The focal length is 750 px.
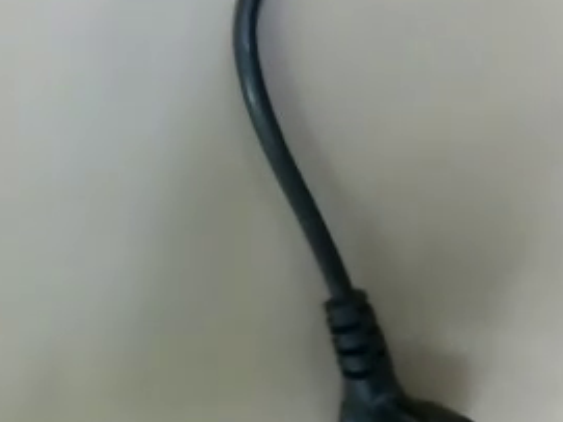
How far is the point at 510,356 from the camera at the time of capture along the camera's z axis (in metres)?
0.216

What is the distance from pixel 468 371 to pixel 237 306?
7.2 centimetres

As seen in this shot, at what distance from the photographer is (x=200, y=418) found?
0.694ft

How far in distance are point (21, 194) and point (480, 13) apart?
13.5 cm

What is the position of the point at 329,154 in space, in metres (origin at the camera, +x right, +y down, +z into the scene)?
(0.013, -0.015, 0.202)

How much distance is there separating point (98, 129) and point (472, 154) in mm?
102

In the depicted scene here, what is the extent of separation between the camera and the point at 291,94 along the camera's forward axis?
199mm

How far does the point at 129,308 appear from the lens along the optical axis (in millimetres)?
205

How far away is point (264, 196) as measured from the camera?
0.203 m

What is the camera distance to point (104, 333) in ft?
0.673

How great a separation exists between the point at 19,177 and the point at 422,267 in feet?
0.375

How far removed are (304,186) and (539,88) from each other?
0.073 m

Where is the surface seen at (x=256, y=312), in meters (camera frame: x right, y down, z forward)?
(-0.007, 0.028, 0.208)

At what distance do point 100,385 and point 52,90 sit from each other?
8.4cm

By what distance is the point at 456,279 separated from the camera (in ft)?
0.692

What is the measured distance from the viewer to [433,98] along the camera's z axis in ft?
0.664

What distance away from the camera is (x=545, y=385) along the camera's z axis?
0.719ft

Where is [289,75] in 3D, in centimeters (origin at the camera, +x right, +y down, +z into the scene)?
(0.3, -3.6, 19.8)
